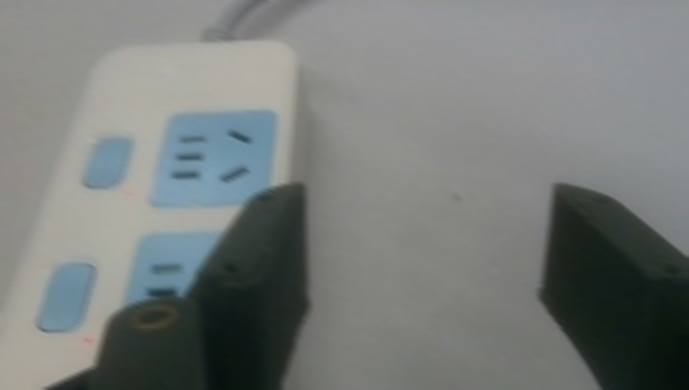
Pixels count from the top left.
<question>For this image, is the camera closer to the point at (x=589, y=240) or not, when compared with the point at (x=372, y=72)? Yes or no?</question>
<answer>Yes.</answer>
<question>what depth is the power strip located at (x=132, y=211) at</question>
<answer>15.0 cm.</answer>
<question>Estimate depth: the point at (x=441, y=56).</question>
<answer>21.2 cm.</answer>
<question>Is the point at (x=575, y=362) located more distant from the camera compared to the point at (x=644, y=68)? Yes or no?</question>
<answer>No.</answer>
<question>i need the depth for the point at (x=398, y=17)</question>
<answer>22.6 cm.</answer>
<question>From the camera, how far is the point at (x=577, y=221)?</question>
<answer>8.5 cm.</answer>
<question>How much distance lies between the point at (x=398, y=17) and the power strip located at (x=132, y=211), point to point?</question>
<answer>13.9 cm.</answer>
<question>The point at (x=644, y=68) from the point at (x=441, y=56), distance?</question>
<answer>8.3 cm.</answer>
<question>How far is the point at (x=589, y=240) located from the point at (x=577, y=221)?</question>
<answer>0.4 cm.</answer>
